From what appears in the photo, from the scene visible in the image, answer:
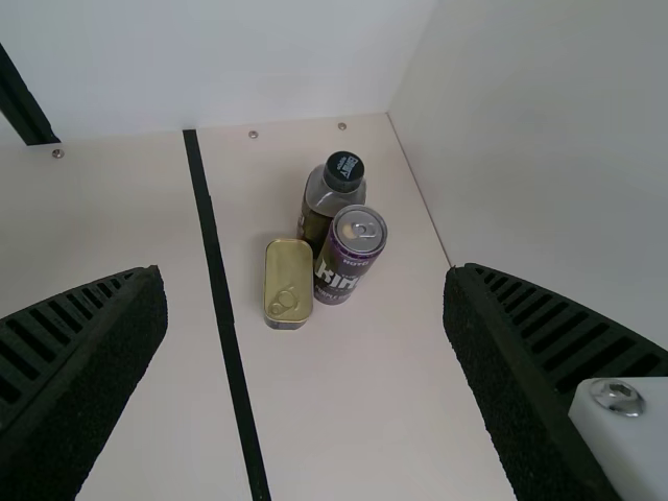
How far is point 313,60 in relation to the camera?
54.0cm

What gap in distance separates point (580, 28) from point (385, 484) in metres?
0.477

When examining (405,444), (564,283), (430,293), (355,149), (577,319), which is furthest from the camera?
(355,149)

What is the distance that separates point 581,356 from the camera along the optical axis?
0.242 feet

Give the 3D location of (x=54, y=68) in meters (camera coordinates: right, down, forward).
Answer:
(-0.309, -0.200, 0.447)

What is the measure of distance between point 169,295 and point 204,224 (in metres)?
0.102

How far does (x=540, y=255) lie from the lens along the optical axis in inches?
16.82

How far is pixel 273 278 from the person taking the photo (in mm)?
470

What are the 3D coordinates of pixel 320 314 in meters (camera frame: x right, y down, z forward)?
(-0.017, 0.081, 0.511)

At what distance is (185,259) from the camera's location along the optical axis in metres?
0.507

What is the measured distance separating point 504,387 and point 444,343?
472mm

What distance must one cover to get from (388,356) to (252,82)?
39.8 cm

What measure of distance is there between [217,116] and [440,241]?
0.367 meters

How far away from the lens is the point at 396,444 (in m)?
0.463

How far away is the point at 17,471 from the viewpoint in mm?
62

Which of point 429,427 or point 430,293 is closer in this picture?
point 429,427

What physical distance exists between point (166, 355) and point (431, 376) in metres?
0.314

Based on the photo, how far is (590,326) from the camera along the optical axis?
0.080 m

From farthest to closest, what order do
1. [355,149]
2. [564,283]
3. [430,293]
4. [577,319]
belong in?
[355,149] → [430,293] → [564,283] → [577,319]

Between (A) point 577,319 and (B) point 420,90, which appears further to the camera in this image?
(B) point 420,90

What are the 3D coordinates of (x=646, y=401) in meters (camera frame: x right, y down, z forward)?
(0.046, 0.023, 0.060)

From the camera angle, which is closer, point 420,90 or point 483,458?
point 483,458

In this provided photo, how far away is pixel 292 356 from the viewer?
48.2 cm
